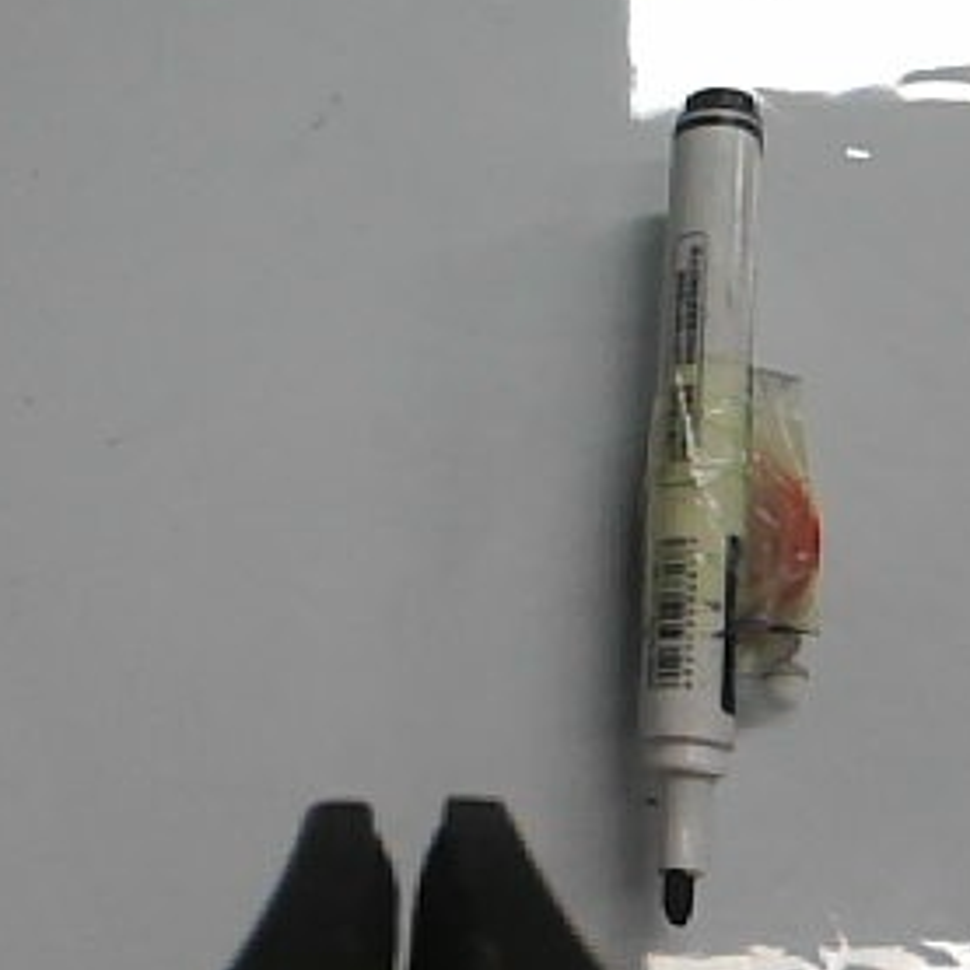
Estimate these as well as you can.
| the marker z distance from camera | 27 cm |
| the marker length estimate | 13 cm |
